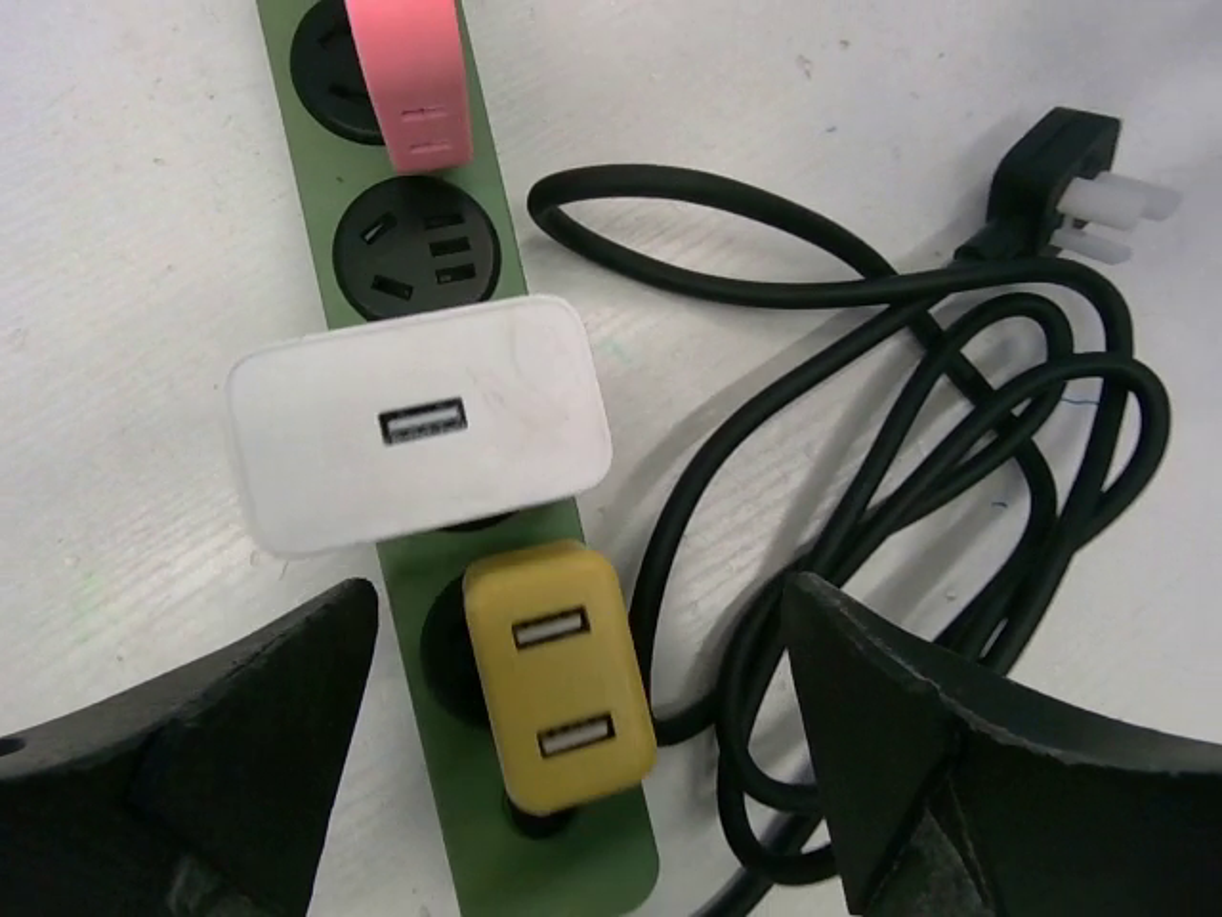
If the gripper picked up the white charger, would it bring it closer to the camera or farther from the camera to place it at the green power strip?

Farther

In relation to the green power strip, is the white charger right or left in the image?

Left

Given the location of the yellow USB plug at [545, 606], what camera-frame translation (left/right, up/down, forward/back) would bring the green power strip at [596, 870] to it? Report lengths in centimeters.

0.7 cm left, 6.7 cm up, 4.3 cm back

With an aperture of 7.6 cm, is the gripper too narrow for the white charger? Answer yes or no.

No

Is the yellow USB plug broader than 4.7 cm? Answer yes or no.

No

